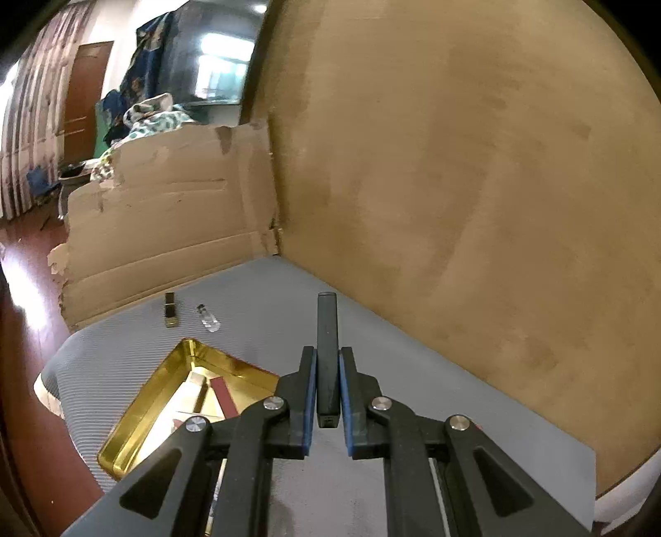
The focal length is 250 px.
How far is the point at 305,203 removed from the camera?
0.566 m

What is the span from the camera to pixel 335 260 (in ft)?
1.908

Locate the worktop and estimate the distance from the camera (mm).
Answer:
[434,397], 400 mm

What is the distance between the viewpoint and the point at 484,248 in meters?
0.385

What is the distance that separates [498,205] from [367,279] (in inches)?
12.38

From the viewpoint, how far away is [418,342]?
51.5 centimetres

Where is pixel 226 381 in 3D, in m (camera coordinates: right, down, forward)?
(-0.143, 0.143, 0.328)

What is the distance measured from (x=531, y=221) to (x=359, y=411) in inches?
17.36

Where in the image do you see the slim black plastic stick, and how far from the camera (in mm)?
(327,351), 108 mm

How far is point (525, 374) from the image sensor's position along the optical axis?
401mm

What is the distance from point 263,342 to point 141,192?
0.407 meters

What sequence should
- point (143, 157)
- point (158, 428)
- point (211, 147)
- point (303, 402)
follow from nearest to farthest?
point (303, 402) → point (158, 428) → point (143, 157) → point (211, 147)

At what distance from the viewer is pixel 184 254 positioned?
513mm

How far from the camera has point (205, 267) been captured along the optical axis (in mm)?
561

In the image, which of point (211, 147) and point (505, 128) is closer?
point (505, 128)

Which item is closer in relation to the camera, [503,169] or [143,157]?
[503,169]

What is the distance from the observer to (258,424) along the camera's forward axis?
0.060m

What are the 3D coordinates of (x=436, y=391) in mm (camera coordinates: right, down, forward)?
(209, 205, 412)

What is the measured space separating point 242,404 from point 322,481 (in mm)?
151
